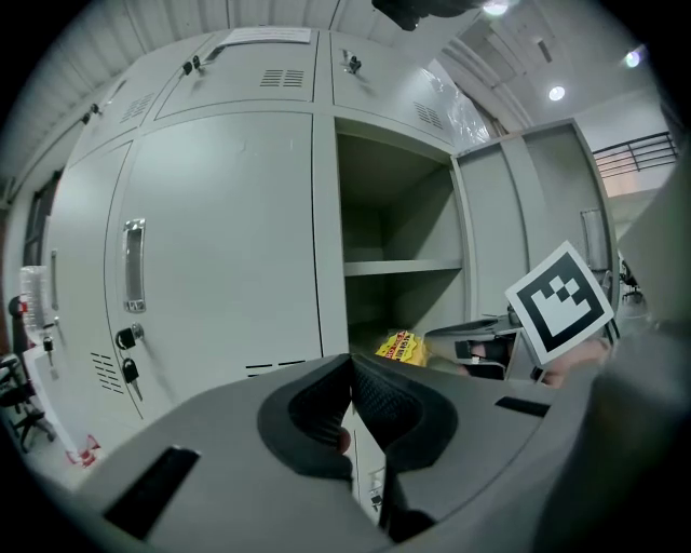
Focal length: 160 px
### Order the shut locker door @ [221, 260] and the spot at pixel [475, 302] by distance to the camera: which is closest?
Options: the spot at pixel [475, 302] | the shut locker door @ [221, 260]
the shut locker door @ [221, 260]

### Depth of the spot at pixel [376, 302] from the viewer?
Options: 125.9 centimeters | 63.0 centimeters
63.0 centimeters

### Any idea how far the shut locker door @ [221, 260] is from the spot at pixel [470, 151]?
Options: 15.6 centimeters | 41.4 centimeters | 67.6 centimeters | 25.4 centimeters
41.4 centimeters

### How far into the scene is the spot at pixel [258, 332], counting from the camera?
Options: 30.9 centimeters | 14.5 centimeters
14.5 centimeters

